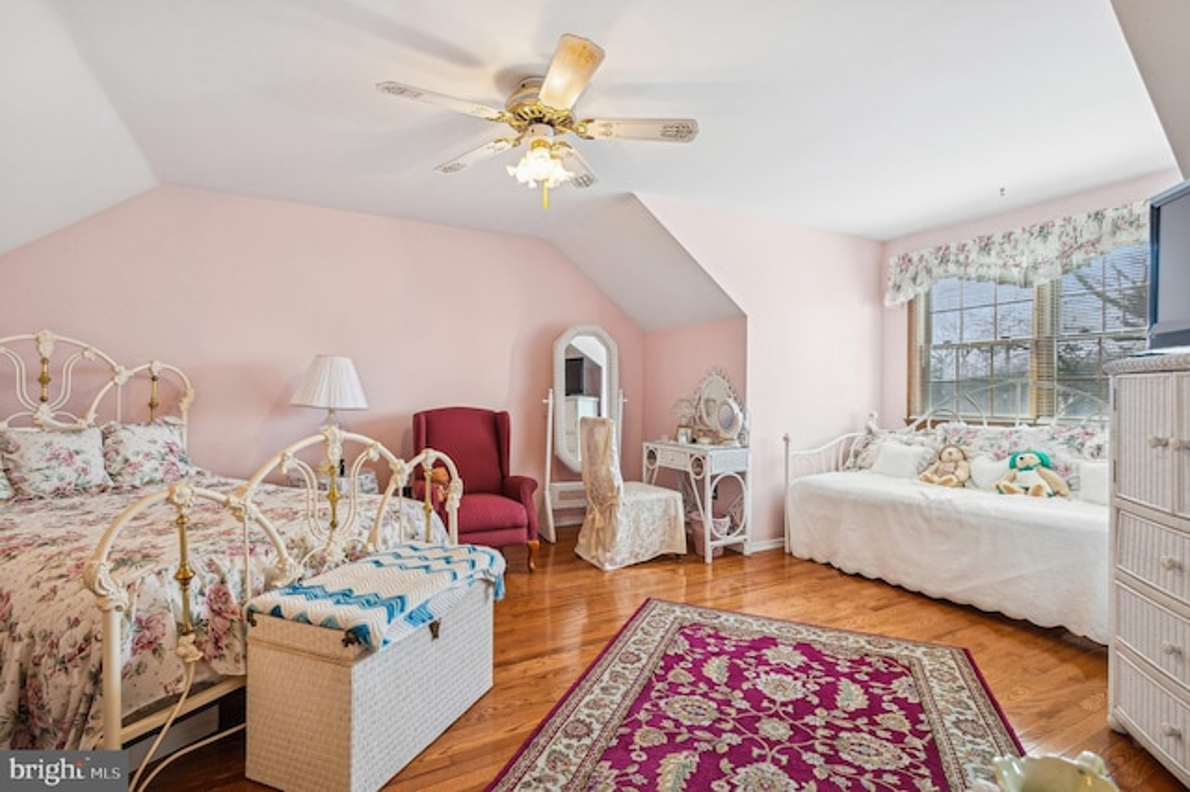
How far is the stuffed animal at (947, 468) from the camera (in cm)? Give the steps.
Opposite edges: (920, 474), (970, 474)
Physical size ≈ 31.8 cm
Size in pixels = 970 - 920 = 50 px
Focal length ≈ 560 px
Depth = focal length · physical size / size in pixels = 560 · 31.8 / 50 = 356.2 cm
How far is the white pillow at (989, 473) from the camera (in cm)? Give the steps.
Opposite edges: (969, 471), (1008, 471)
Physical size ≈ 23.2 cm
Size in pixels = 1008 - 969 = 39 px
Depth = focal length · physical size / size in pixels = 560 · 23.2 / 39 = 333.1 cm
